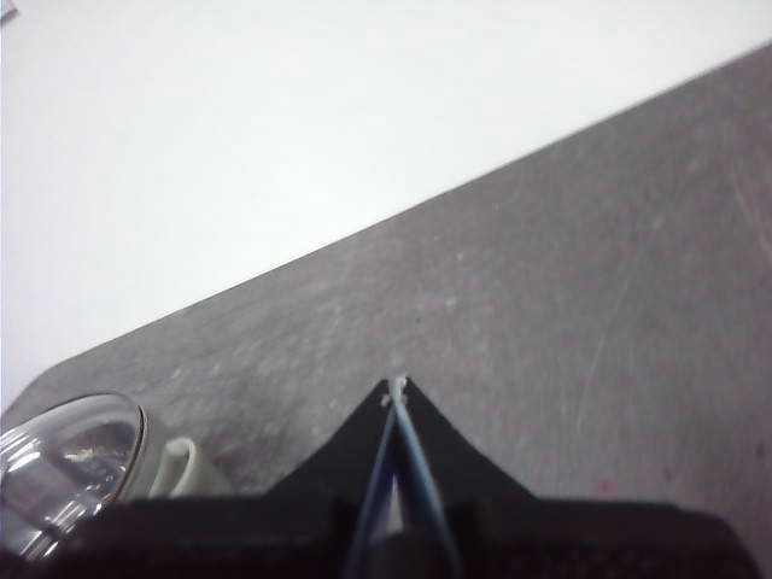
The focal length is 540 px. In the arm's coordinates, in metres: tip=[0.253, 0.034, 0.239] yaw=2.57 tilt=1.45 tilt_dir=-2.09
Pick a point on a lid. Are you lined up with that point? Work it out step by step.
Lid: at (65, 461)
Where the gripper would land if lowered straight down: below the picture
Offset right in the picture ~ -0.359 m
Offset up in the picture ~ 0.225 m
Picture right, in the arm's axes = (cos(yaw), sin(yaw)) = (cos(2.57), sin(2.57)) = (-0.841, 0.541)
Picture up, in the arm's axes = (-sin(yaw), cos(yaw)) = (-0.541, -0.841)
Move = offset right * picture right + offset up * picture up = -0.359 * (-0.841, 0.541) + 0.225 * (-0.541, -0.841) = (0.180, -0.383) m
Goal = tip + move = (0.253, 0.034) + (0.180, -0.383) = (0.433, -0.349) m
Length of the move = sqrt(0.180**2 + (-0.383)**2) = 0.423 m
Lined up (within 0.02 m)? 0.423 >= 0.02, so no
